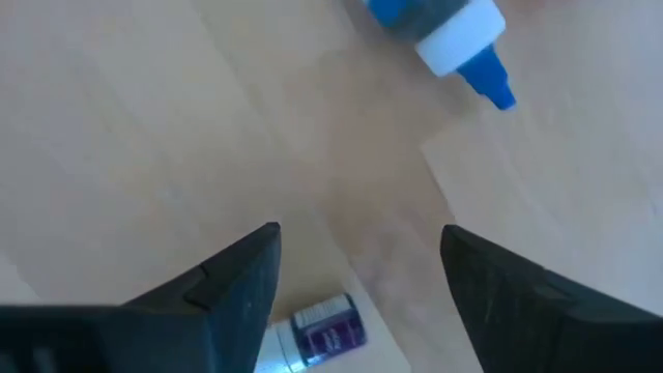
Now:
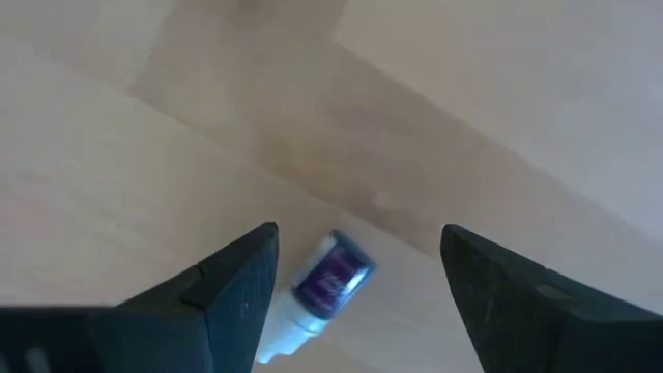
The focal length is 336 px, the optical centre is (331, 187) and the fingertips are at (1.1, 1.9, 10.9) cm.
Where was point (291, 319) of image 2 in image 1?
[283, 353]
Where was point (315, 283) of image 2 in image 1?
[318, 331]
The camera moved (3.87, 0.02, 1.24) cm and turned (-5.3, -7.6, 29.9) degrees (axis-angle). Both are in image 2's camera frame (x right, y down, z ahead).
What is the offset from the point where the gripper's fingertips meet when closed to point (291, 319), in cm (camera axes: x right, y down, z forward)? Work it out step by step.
Same point in image 1: (283, 353)
Lens distortion: small
Without the rotation = (283, 353) rotated by (5.3, 7.6, -29.9) degrees = (405, 309)
Disparity in x = 405 - 291 = 114 px
Pixels from centre = 405 - 331 = 74 px
Depth = (focal length · move right - pixels from centre · move ahead) / disparity = (336 · 3.87 - 74 · 1.24) / 114 = (1300.32 - 91.76) / 114 = 1208.56 / 114 = 10.6 cm
Right of the camera = (x - centre x) · depth / focal length = (291 - 331) · 10.6 / 336 = -1.3 cm
Down from the camera = (y - centre y) · depth / focal length = (319 - 187) · 10.6 / 336 = 4.2 cm
Offset = (right, down, depth) - fingertips = (-1.3, 4.2, 10.6) - (1.1, 1.9, 10.9) = (-2.4, 2.3, -0.3) cm
Would closing now pinch that exact spot? no
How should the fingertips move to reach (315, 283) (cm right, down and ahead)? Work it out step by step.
Same point in image 1: (318, 331)
Lens distortion: small
Without the rotation = (318, 331) rotated by (5.3, 7.6, -29.9) degrees = (425, 275)
Disparity in x = 425 - 315 = 110 px
Pixels from centre = 425 - 331 = 94 px
Depth = (focal length · move right - pixels from centre · move ahead) / disparity = (336 · 3.87 - 94 · 1.24) / 110 = (1300.32 - 116.56) / 110 = 1183.76 / 110 = 10.8 cm
Right of the camera = (x - centre x) · depth / focal length = (315 - 331) · 10.8 / 336 = -0.5 cm
Down from the camera = (y - centre y) · depth / focal length = (283 - 187) · 10.8 / 336 = 3.1 cm
Offset = (right, down, depth) - fingertips = (-0.5, 3.1, 10.8) - (1.1, 1.9, 10.9) = (-1.6, 1.2, -0.1) cm
Would closing now pinch that exact spot? maybe
